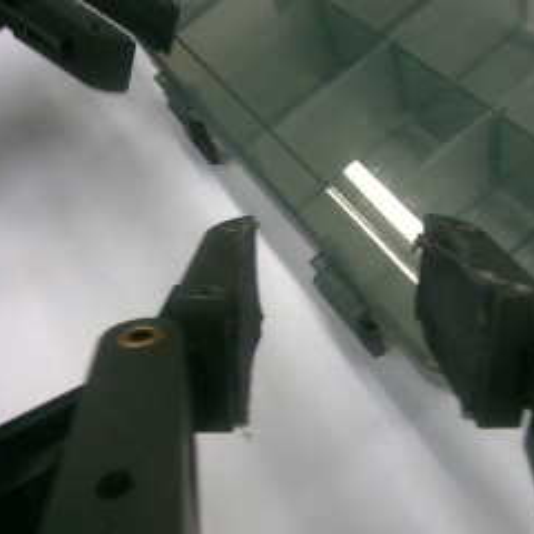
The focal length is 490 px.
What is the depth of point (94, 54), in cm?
15.8
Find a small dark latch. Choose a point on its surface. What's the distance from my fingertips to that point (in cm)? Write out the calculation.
Where the fingertips would meet: pixel (342, 295), depth ~ 11.2 cm
Small dark latch: pixel (345, 303), depth ~ 14.1 cm
Ahead = object depth - fingertip depth = 14.1 - 11.2 = 2.9 cm
Right of the fingertips ~ 0.3 cm
Down from the fingertips ~ 0.4 cm
Straight-line distance = sqrt(ahead**2 + right**2 + down**2) = sqrt(2.9**2 + 0.3**2 + 0.4**2) = 2.9 cm
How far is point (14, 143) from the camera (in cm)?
28.8
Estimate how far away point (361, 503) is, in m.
0.147
